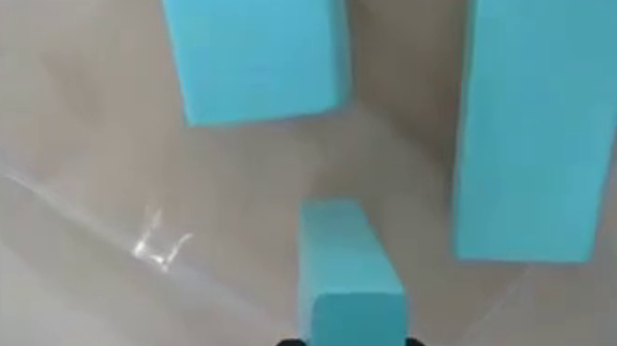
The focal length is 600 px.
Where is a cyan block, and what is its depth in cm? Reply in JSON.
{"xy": [354, 308], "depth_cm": 9.2}
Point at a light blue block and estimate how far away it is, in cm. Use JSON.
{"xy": [554, 8], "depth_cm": 10.2}
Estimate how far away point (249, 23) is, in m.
0.103
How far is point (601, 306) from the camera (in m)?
0.152
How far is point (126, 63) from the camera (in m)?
0.145
